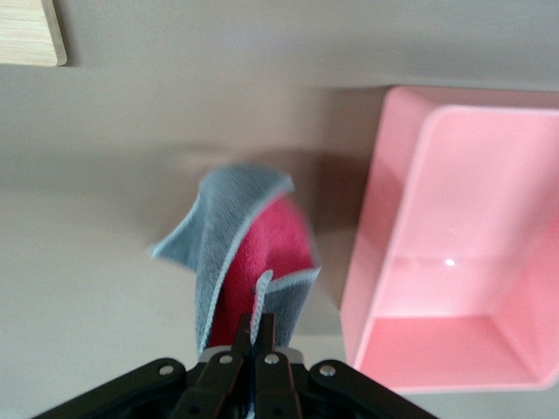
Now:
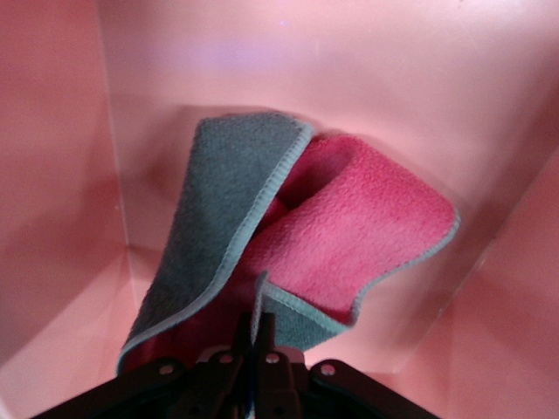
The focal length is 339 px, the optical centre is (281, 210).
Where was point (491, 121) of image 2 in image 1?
[541, 169]
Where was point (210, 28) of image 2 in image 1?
[424, 151]
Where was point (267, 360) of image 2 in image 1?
on the gripper
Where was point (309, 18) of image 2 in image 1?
[465, 142]
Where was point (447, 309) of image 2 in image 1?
[524, 265]
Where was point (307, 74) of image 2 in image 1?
[462, 162]
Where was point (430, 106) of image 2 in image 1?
[514, 167]
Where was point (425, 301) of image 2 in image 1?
[511, 262]
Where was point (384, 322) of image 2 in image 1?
[488, 279]
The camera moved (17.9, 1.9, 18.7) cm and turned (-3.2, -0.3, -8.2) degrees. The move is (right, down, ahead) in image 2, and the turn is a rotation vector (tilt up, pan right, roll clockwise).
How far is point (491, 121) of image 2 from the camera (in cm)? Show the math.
Match in image 1: (541, 169)
Lens distortion: small
Without the rotation = (541, 169) rotated by (3.2, 0.3, 8.2) degrees = (550, 188)
Shift in y = 188 - 121 = 67 px
Pixels from centre = 188 - 210 = -22 px
Depth = (focal length × move down - pixels from centre × move ahead) / shift = (339 × 1.9 - (-22) × 18.7) / 67 = (644.1 - (-411.4)) / 67 = 1055.5 / 67 = 15.8 cm
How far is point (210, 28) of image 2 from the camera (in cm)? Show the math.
Match in image 1: (424, 151)
Lens distortion: small
Without the rotation = (424, 151) rotated by (3.2, 0.3, 8.2) degrees = (436, 153)
Shift in x = 436 - 210 = 226 px
Pixels from centre = 436 - 281 = 155 px
Depth = (focal length × move right - pixels from centre × move ahead) / shift = (339 × 17.9 - 155 × 18.7) / 226 = (6068.1 - 2898.5) / 226 = 3169.6 / 226 = 14.0 cm
